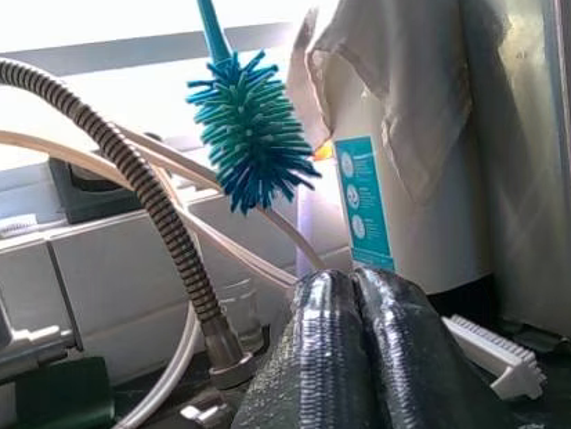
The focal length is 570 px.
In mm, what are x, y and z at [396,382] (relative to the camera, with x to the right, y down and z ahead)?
(13, 19, 62)

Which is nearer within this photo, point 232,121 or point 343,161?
point 232,121

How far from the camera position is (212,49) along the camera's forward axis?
0.331 metres

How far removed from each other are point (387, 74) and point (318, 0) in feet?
0.301

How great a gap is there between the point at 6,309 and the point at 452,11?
0.346 meters

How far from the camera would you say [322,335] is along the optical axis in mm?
73

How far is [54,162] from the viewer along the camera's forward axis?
45.6cm

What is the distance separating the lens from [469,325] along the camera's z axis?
0.334m

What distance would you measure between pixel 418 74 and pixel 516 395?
204 millimetres

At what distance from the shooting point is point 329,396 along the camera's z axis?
0.062 metres

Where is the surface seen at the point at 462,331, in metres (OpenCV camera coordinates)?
(0.108, 0.072, 0.330)

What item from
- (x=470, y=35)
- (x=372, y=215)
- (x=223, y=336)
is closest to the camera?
(x=223, y=336)

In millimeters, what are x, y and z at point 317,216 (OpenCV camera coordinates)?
(25, 3, 455)

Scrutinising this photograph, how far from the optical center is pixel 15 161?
17.94 inches

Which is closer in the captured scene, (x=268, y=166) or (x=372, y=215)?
(x=268, y=166)

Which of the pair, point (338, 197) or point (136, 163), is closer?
point (136, 163)

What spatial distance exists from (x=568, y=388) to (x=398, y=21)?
0.796 feet

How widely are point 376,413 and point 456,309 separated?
35.0 cm

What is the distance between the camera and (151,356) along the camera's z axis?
1.389 ft

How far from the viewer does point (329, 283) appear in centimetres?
9.2

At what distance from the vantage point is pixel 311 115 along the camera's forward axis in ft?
1.453

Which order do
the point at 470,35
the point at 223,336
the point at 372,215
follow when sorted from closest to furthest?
the point at 223,336 → the point at 470,35 → the point at 372,215

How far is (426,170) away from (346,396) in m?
0.313
